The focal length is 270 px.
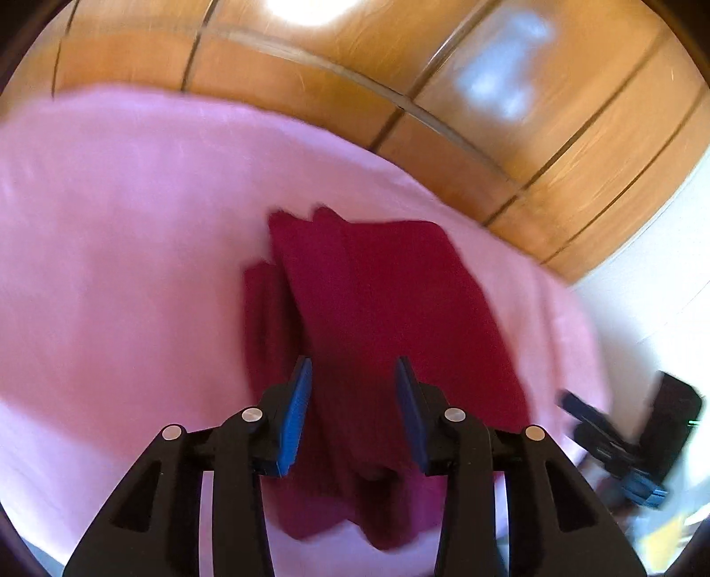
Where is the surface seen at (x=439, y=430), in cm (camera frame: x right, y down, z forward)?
(2.5, 4.0, 7.1)

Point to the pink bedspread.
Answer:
(111, 266)

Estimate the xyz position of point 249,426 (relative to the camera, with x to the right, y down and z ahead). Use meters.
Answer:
(-0.030, 0.038, 0.068)

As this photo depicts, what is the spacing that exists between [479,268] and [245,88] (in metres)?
0.538

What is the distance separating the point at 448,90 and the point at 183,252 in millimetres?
505

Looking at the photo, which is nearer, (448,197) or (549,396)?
(549,396)

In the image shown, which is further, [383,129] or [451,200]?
[451,200]

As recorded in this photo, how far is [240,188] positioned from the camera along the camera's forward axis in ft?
0.866

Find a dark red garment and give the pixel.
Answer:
(382,301)

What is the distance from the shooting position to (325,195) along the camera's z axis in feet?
1.107

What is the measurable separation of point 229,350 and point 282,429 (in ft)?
0.419

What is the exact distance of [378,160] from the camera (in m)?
0.481

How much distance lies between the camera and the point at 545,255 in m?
0.809

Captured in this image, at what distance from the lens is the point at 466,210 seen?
640 mm

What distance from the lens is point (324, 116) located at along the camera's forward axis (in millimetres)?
422

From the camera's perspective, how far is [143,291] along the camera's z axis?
15.9 cm

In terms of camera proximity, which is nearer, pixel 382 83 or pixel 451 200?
pixel 382 83

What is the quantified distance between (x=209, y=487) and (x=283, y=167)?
35.0cm

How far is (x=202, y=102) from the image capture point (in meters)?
0.315
